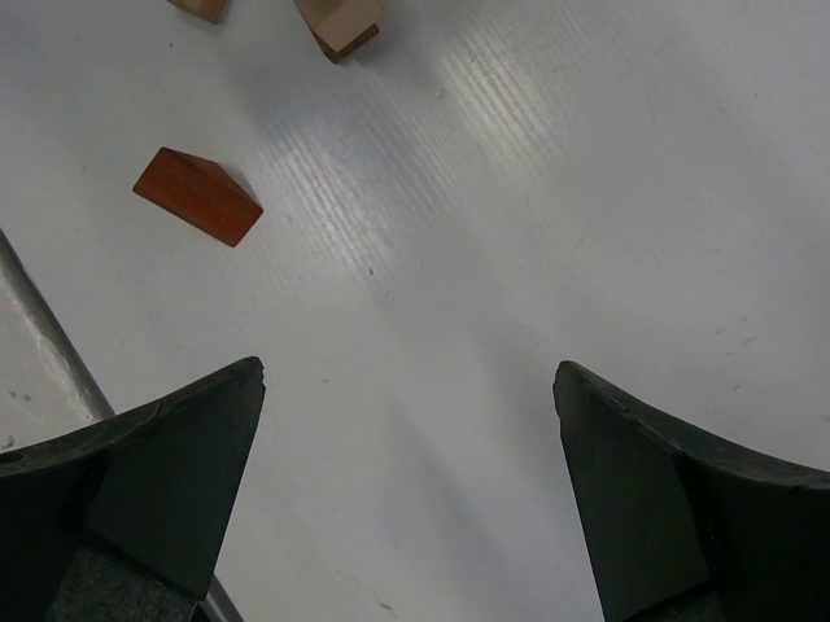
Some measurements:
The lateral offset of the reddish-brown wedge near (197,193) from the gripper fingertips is 4.6 inches left.
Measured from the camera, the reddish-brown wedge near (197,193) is 10.5 inches away.
